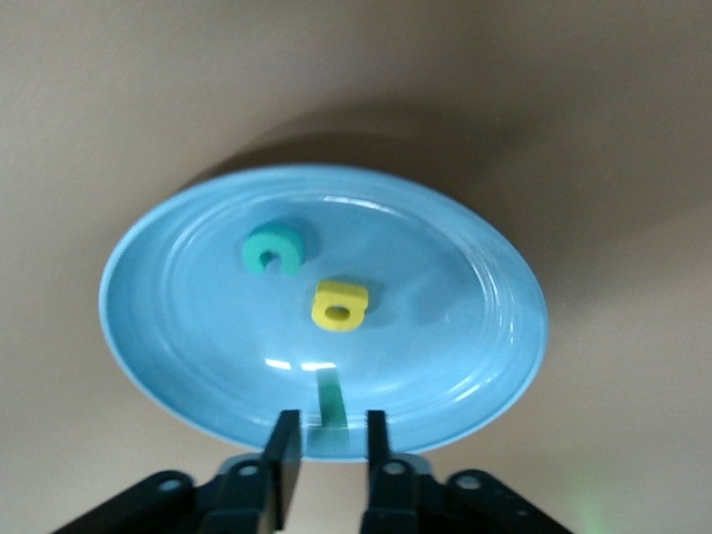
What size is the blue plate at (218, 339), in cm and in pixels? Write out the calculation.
Physical size ≈ 18.8 cm
Opposite edges: (100, 293), (546, 332)
Apparent size = √((546 − 100)² + (332 − 293)²) = 448 px
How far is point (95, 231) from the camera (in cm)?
18.5
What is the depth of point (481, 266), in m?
0.179
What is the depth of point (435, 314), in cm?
20.5
